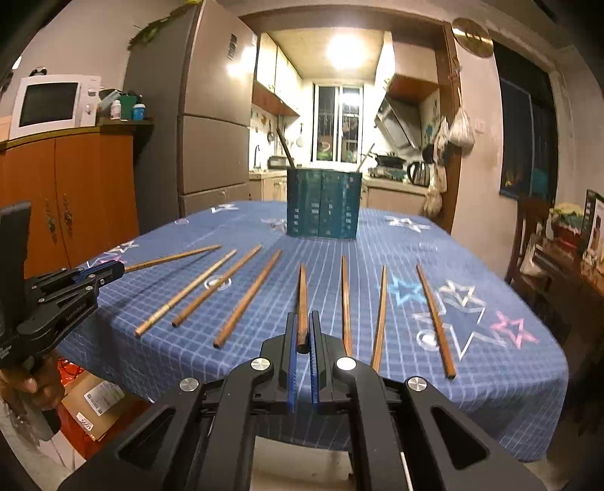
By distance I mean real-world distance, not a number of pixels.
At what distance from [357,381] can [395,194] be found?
1.70 m

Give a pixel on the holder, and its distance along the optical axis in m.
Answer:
(323,204), 0.439 m

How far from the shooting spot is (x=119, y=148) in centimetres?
68.2

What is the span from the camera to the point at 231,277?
11.92 inches

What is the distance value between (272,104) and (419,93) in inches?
68.99

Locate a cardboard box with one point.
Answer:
(98, 400)

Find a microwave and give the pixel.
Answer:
(53, 104)

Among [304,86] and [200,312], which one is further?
[304,86]

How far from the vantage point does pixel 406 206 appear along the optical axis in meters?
1.56

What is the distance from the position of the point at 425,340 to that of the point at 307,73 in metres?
3.74

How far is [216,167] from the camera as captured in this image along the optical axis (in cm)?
102.7

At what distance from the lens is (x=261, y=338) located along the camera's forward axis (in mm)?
195

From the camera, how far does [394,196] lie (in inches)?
61.10

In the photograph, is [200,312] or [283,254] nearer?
[200,312]

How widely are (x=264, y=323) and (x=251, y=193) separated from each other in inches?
68.09

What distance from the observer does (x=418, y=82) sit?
4.063 ft

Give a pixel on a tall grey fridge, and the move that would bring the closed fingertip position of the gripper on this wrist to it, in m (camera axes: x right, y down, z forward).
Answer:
(211, 113), offset (-0.417, -0.707, 0.750)

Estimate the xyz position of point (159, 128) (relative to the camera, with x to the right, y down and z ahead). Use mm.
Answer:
(-641, -581, 791)

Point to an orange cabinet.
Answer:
(76, 196)

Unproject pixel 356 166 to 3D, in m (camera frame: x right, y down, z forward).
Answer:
(0.856, -1.389, 3.299)

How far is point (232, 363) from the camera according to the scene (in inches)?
6.46

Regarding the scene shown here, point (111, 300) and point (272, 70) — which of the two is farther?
point (272, 70)

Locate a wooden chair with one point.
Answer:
[529, 234]
